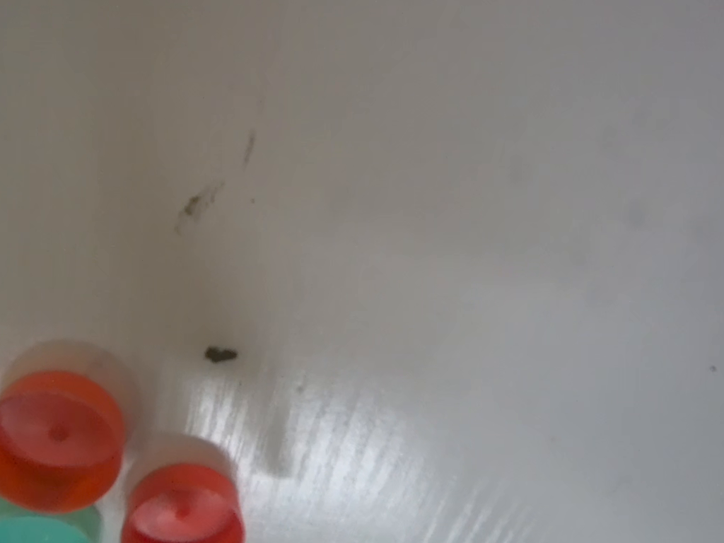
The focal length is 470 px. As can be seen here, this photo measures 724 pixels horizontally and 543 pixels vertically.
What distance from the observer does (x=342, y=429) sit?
0.10 m

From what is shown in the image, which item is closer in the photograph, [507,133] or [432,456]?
[507,133]

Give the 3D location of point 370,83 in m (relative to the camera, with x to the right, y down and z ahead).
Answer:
(0.000, -0.028, 0.082)

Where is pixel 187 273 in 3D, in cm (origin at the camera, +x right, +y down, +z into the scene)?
(-3.2, 0.0, 8.1)

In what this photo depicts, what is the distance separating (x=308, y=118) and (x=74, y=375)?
6.1 cm

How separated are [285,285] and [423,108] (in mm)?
37

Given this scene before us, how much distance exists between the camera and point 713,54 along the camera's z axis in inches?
4.02

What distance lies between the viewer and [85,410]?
79 mm

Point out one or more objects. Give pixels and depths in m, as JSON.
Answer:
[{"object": "cap", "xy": [184, 524], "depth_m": 0.095}]

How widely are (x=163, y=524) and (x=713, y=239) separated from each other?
129 millimetres

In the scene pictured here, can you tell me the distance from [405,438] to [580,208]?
0.06m

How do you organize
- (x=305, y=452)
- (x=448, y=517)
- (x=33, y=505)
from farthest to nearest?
(x=448, y=517) > (x=305, y=452) > (x=33, y=505)

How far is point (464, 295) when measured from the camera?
4.02 inches

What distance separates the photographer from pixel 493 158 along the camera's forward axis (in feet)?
0.31

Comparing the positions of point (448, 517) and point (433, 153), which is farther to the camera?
point (448, 517)

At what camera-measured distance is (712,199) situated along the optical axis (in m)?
0.11

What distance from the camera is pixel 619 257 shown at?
4.38 inches

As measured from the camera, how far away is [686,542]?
0.15m
